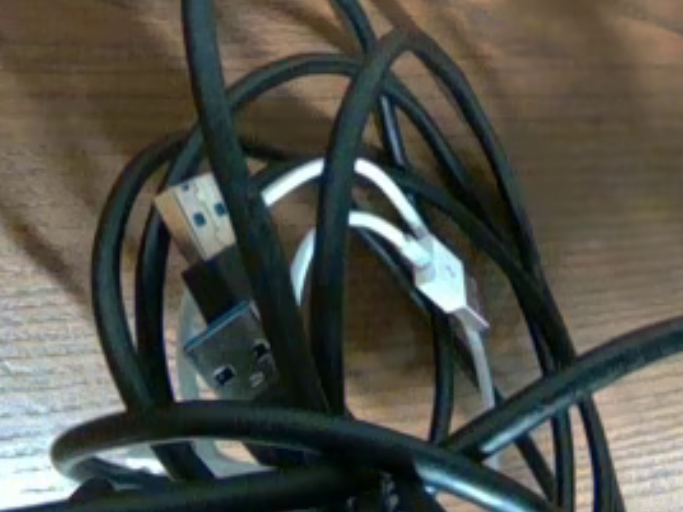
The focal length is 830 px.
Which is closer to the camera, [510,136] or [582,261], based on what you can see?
[510,136]

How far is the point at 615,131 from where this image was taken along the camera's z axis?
25.5 cm

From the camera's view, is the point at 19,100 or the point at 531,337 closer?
the point at 19,100

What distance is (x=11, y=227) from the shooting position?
16.7cm

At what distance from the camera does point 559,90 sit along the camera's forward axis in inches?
9.49

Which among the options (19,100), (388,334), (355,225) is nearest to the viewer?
(19,100)

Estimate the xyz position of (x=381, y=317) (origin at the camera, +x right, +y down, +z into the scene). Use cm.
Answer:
(1.0, 1.6, 21.9)

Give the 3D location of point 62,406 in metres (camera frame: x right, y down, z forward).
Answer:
(-0.062, 0.033, 0.178)

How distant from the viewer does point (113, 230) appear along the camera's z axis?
164 mm

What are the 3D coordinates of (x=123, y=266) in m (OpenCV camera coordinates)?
(-0.049, 0.002, 0.180)

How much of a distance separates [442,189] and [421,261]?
20mm

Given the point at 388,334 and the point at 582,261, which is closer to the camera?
the point at 388,334

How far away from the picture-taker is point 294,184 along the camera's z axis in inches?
7.31

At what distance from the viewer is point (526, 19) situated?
0.759ft

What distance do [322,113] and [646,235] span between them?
0.122 m

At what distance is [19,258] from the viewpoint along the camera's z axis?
0.168 metres

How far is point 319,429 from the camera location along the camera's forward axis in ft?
0.294

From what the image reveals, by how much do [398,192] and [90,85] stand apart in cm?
7.6

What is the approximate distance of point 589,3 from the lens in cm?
24.3

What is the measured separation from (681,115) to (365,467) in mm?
216

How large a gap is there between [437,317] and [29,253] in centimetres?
10.5

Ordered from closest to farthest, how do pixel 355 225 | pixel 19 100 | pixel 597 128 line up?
pixel 19 100, pixel 355 225, pixel 597 128

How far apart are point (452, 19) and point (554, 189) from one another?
5.9 centimetres
